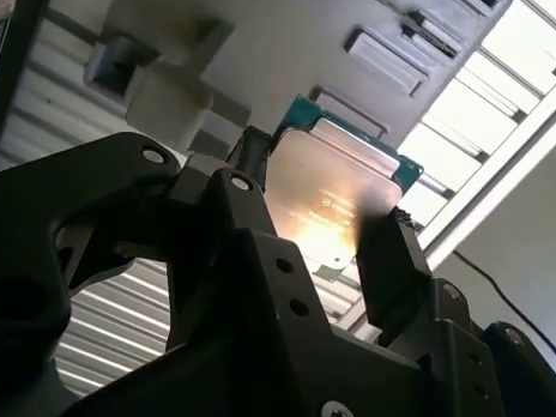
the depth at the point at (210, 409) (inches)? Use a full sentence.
Looking through the camera, the point at (210, 409) is about 2.6 inches away.
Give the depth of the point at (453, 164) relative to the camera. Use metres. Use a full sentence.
The distance between the lens and the point at (453, 164) is 0.365 metres.
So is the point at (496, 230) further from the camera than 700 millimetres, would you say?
Yes.
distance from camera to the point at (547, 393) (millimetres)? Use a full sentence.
The camera is separated from the point at (547, 393) by 92 millimetres.
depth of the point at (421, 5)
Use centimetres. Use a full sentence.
In this image, the depth of the point at (421, 5) is roughly 29.9 centimetres.
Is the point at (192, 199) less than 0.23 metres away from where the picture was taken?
Yes.
